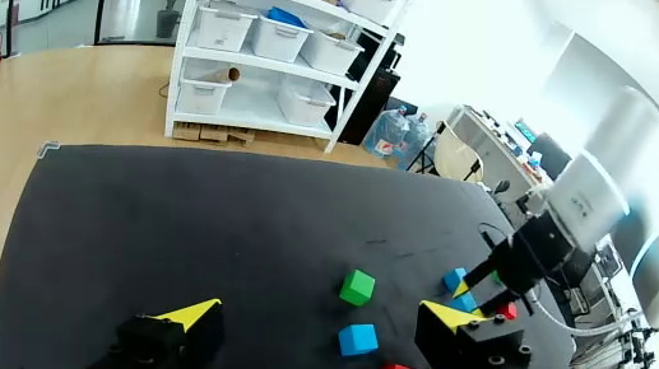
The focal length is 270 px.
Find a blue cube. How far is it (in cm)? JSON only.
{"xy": [356, 340], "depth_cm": 25.5}
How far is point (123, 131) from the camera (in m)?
1.243
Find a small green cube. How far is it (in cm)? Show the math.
Pixel: (360, 284)
Opposite edges: (350, 303), (365, 273)
Size in pixels = √((365 - 350)² + (303 - 273)²) = 34 px
Actual size ≈ 4.1 cm
Depth = focal length × actual size / size in pixels = 270 × 4.1 / 34 = 32.6 cm
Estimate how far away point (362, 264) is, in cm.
37.2
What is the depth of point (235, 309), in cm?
25.6
